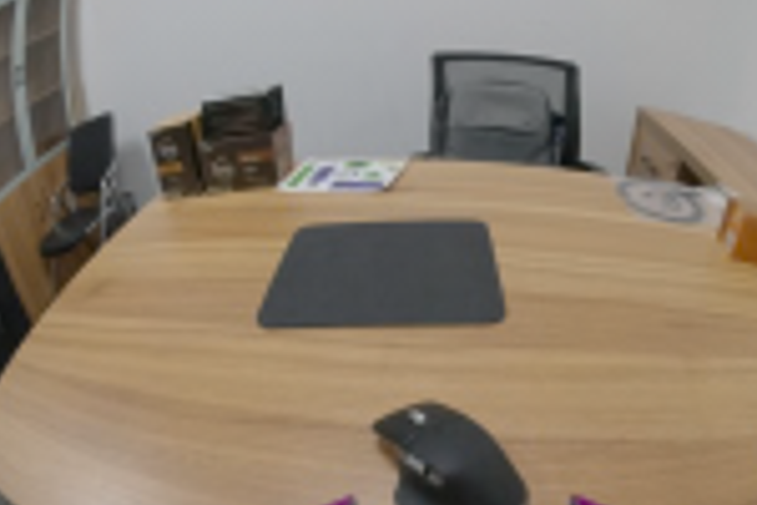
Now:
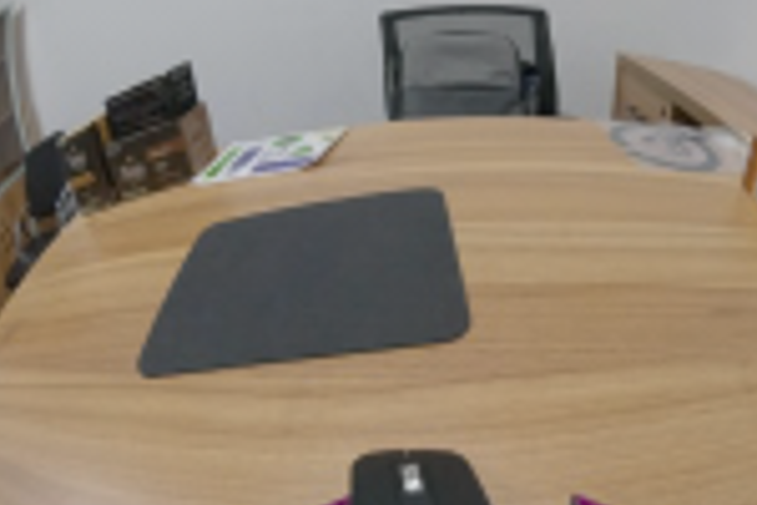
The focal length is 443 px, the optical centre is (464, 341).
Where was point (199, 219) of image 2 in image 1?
[291, 220]
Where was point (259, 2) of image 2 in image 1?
[316, 21]
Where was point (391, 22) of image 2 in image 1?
[441, 63]
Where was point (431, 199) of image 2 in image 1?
[478, 229]
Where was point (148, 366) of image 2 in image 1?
[267, 320]
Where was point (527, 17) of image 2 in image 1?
[560, 70]
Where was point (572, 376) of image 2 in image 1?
[569, 351]
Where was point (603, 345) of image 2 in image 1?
[590, 335]
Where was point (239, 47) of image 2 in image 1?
[293, 62]
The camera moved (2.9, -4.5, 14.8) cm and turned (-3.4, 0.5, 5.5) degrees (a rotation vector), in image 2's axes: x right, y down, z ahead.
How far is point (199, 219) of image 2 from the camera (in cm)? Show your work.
Same point in image 1: (291, 220)
Lens distortion: too large to triangulate
Depth by eye ≈ 41.7 cm
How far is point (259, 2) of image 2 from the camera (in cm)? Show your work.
Same point in image 1: (316, 21)
Lens distortion: too large to triangulate
Depth by eye ≈ 115.8 cm
